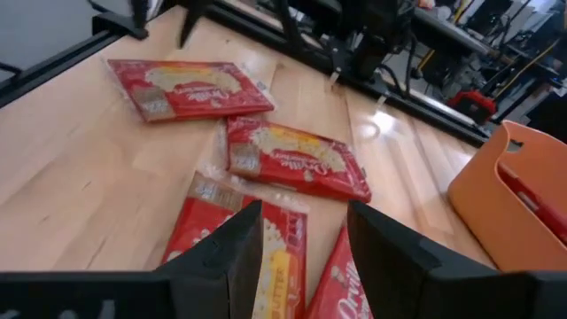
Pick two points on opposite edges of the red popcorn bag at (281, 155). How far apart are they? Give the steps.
Actual size ~ 15.9 cm
Opposite edges: (226, 142), (364, 177)
Size in pixels = sqrt((364 - 226)**2 + (177 - 142)**2) = 142 px
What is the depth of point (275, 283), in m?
0.199
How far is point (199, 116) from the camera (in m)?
0.294
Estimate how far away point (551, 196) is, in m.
0.417
